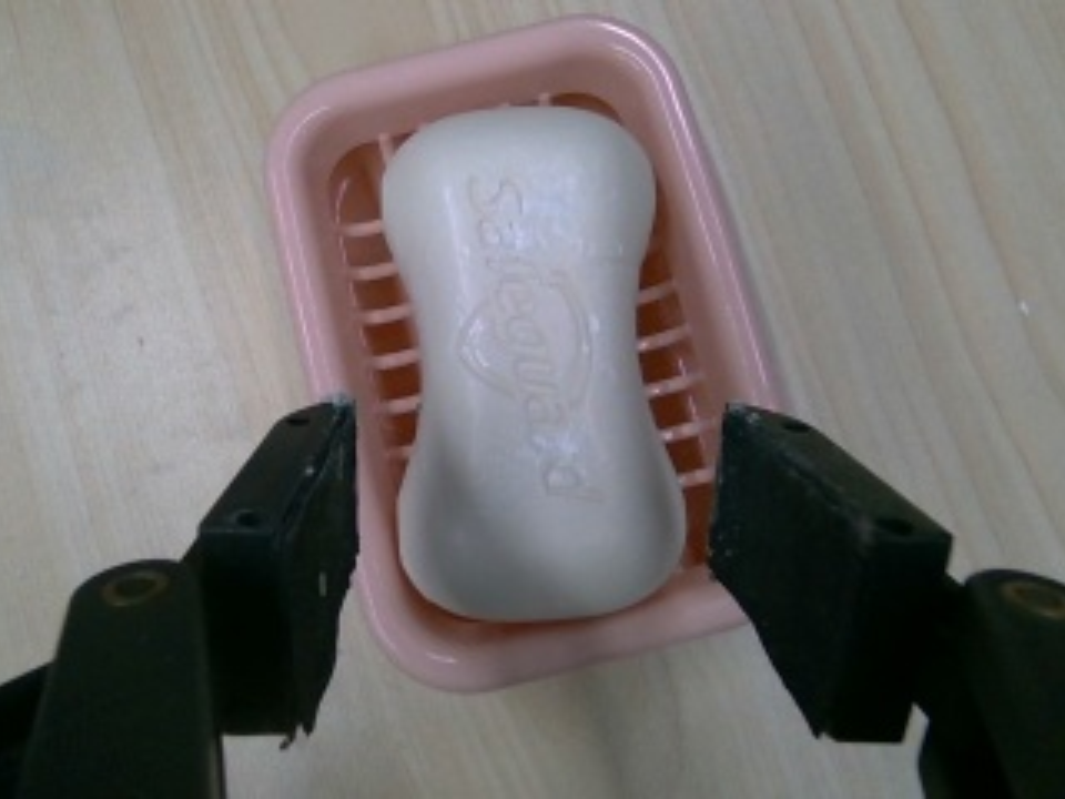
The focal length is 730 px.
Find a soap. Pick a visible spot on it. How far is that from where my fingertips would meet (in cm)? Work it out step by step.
Where the fingertips would meet: at (522, 441), depth ≈ 11.2 cm
Soap: at (534, 374), depth ≈ 11.9 cm
Forward = object depth − fingertip depth = 11.9 − 11.2 = 0.7 cm
Right of the fingertips ≈ 0.3 cm
Down from the fingertips ≈ -1.1 cm
Total distance = √(forward² + right² + down²) = √(0.7² + 0.3² + (-1.1)²) = 1.3 cm
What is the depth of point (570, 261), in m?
0.120
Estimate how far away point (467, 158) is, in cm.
12.5
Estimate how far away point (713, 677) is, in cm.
16.1
